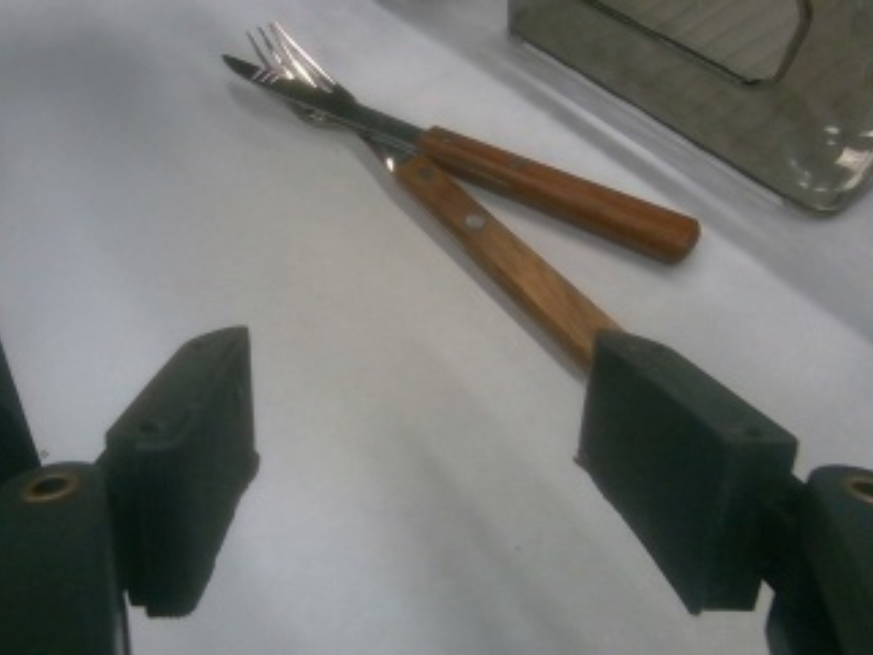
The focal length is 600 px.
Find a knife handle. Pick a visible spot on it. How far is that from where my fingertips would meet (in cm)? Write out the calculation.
Where the fingertips would meet: pixel (411, 362), depth: about 11.2 cm
Knife handle: pixel (647, 227), depth: about 18.2 cm
Forward = object depth - fingertip depth = 18.2 - 11.2 = 7.0 cm
Right of the fingertips: about 7.8 cm
Down from the fingertips: about -3.7 cm
Total distance = sqrt(forward^2 + right^2 + down^2) = sqrt(7.0^2 + 7.8^2 + (-3.7)^2) = 11.1 cm
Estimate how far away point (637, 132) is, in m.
0.217
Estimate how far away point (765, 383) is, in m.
0.164
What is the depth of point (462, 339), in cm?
18.5
